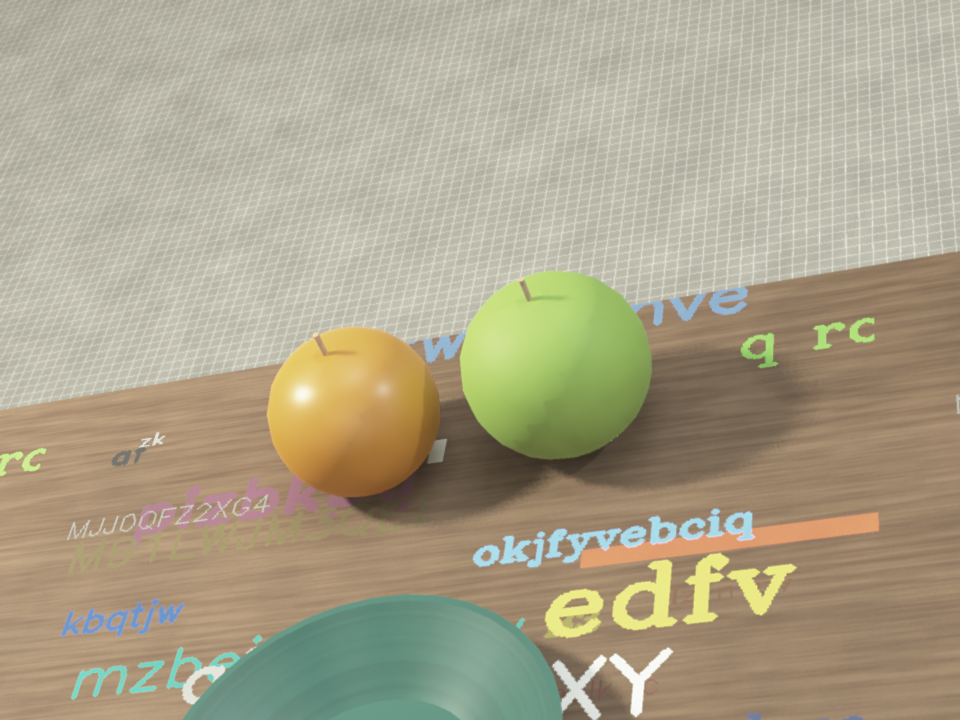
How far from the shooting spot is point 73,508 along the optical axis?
847 millimetres

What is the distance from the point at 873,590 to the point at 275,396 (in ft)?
0.788

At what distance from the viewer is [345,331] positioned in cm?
77.5

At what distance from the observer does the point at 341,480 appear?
0.761 m

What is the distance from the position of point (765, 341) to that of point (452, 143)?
1.469 meters

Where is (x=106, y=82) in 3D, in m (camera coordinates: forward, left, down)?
(2.602, 0.485, -0.360)

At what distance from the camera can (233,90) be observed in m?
2.477

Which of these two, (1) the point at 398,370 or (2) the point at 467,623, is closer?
(2) the point at 467,623

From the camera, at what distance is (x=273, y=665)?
0.712 meters

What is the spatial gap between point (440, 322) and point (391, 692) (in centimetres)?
129.8

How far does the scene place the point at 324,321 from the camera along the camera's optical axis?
2056 mm

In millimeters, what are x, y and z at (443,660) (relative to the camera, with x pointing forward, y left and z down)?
(697, 13, 104)

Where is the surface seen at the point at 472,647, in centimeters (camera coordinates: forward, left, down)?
(69.1, 0.3, 9.9)

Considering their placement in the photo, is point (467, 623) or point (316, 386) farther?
point (316, 386)

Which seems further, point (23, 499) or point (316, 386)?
point (23, 499)

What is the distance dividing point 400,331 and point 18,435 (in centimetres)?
111.1

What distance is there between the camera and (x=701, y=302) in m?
0.813

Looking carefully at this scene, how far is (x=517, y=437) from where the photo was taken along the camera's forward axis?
0.742 m

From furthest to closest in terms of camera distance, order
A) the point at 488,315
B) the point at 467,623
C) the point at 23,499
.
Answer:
the point at 23,499 → the point at 488,315 → the point at 467,623

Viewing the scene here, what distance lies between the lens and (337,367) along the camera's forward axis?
0.757 m

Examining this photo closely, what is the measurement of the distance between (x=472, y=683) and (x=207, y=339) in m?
1.447

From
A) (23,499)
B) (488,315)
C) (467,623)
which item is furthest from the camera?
(23,499)

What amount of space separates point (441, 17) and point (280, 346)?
587 mm
